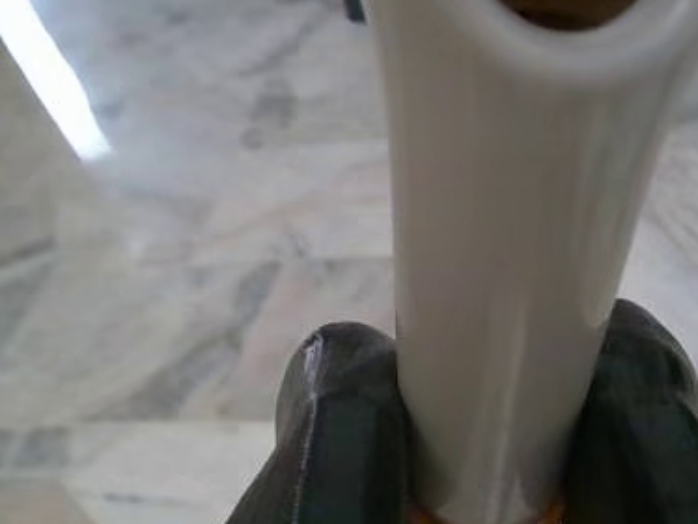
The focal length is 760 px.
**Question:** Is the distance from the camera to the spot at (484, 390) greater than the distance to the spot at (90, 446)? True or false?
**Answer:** False.

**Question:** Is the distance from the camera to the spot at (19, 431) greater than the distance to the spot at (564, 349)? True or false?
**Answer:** True.

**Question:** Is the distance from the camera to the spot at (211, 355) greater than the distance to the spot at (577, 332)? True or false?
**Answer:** True.

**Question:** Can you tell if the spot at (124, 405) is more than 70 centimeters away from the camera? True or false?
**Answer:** True.

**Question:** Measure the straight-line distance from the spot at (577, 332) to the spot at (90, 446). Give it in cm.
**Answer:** 107.8 centimeters.

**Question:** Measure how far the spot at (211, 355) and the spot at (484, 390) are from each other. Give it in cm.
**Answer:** 108.0 centimeters.

